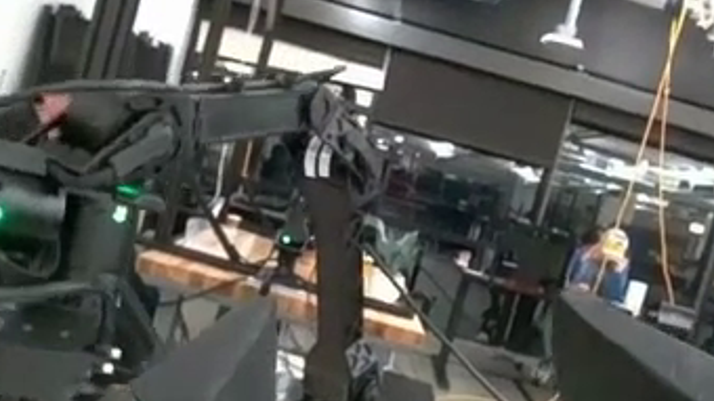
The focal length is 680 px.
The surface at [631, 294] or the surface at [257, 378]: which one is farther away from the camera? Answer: surface at [631, 294]
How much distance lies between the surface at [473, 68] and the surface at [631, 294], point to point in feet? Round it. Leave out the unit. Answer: 5
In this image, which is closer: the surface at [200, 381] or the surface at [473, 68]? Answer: surface at [200, 381]
